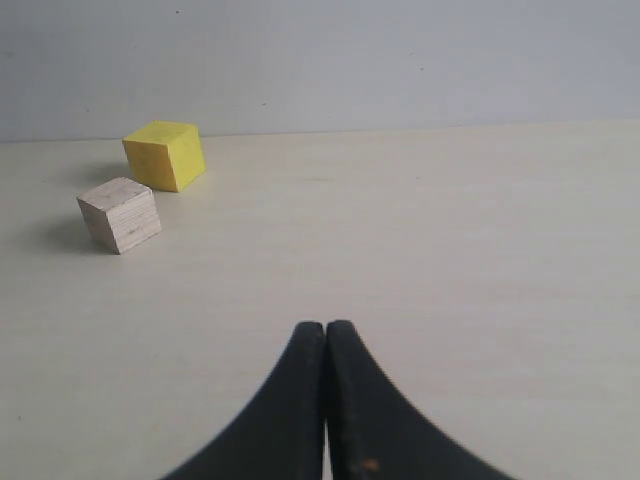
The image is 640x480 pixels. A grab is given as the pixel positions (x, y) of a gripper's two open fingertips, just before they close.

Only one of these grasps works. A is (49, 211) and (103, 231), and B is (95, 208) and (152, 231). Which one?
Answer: B

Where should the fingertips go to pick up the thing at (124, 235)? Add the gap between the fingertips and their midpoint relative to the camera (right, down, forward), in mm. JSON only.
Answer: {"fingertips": [[78, 232], [164, 208]], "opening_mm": 81, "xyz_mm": [-193, 0, 488]}

